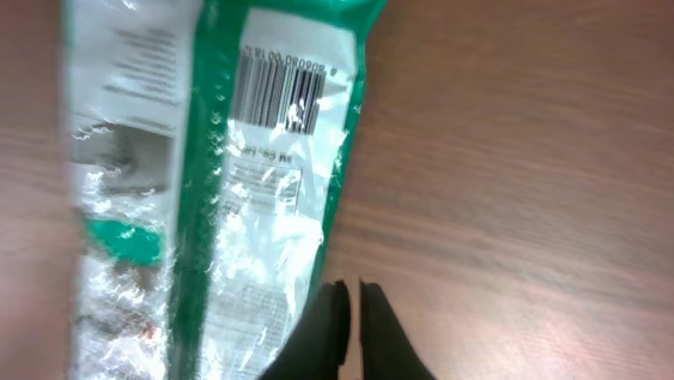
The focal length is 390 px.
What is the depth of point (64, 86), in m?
0.190
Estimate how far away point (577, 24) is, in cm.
15.8
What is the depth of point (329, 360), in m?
0.068
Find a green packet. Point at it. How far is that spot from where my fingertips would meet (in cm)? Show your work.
Where the fingertips would meet: at (344, 305), depth ≈ 9.5 cm
Green packet: at (206, 188), depth ≈ 17.7 cm
Ahead = object depth − fingertip depth = 17.7 − 9.5 = 8.2 cm
Right of the fingertips ≈ -6.3 cm
Down from the fingertips ≈ -2.3 cm
Total distance = √(ahead² + right² + down²) = √(8.2² + (-6.3)² + (-2.3)²) = 10.6 cm
